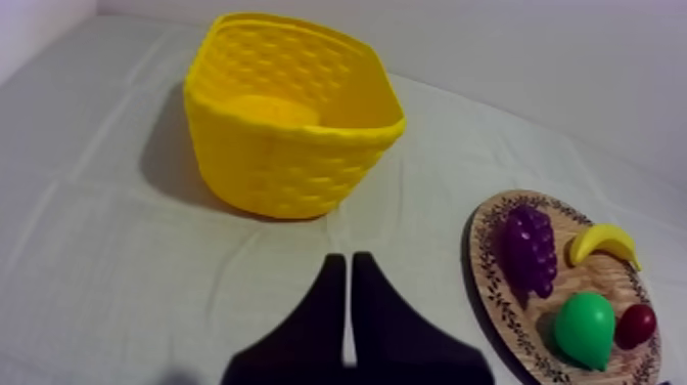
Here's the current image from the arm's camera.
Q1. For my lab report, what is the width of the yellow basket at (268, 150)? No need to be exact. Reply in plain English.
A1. The physical width of the yellow basket at (268, 150) comes out to 16 cm.

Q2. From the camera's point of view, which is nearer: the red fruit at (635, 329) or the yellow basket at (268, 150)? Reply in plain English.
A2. In the comparison between the red fruit at (635, 329) and the yellow basket at (268, 150), the closer to the camera is the yellow basket.

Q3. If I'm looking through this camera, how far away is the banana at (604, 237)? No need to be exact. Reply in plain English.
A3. The depth of the banana at (604, 237) is 45 cm.

